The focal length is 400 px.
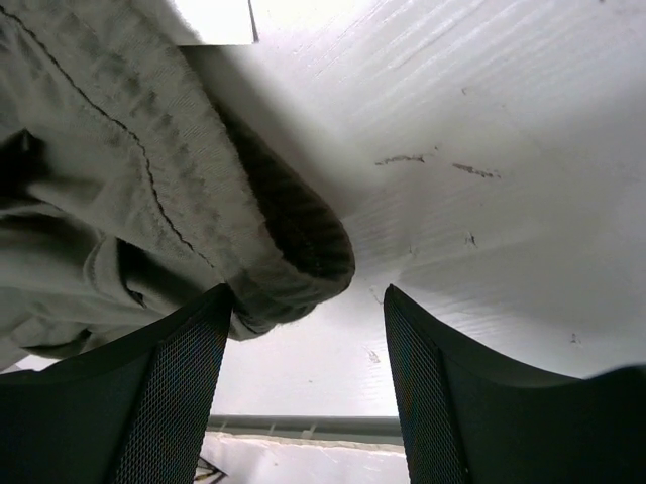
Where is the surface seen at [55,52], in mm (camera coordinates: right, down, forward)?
(-89, -65, 129)

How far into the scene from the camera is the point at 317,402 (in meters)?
0.274

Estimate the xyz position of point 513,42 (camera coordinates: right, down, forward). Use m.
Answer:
(0.043, -0.047, 0.089)

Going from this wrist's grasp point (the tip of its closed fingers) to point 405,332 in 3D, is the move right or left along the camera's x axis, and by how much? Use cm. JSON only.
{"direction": "right", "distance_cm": 2.9}

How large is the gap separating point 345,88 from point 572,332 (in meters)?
0.115

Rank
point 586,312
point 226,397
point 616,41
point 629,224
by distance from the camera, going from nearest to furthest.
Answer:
point 616,41 → point 629,224 → point 586,312 → point 226,397

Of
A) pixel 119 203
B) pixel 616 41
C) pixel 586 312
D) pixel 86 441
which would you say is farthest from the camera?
pixel 119 203

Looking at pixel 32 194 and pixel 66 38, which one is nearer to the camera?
pixel 66 38

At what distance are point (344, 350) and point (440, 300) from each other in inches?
2.86

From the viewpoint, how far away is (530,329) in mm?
146

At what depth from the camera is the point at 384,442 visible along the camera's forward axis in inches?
10.73

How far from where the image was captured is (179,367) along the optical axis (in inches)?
3.77

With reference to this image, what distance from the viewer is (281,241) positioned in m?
0.145

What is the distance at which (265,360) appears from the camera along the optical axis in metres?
0.258

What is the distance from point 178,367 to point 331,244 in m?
0.069

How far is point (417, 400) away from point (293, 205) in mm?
77

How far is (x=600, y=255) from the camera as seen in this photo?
0.115m

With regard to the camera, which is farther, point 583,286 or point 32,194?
point 32,194

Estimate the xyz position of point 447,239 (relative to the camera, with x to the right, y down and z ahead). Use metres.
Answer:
(0.042, -0.003, 0.134)

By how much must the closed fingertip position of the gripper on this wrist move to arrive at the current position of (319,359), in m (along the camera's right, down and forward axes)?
(0.004, 0.048, 0.079)

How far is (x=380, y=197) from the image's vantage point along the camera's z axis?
0.133m

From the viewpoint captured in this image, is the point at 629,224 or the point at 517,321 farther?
the point at 517,321

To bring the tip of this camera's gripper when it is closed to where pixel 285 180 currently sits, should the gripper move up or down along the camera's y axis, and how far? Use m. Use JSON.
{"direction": "up", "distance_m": 0.040}

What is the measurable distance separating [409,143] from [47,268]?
7.15 inches

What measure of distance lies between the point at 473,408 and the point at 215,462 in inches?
21.84

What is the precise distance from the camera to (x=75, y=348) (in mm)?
260

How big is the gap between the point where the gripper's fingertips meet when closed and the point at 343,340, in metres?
0.064
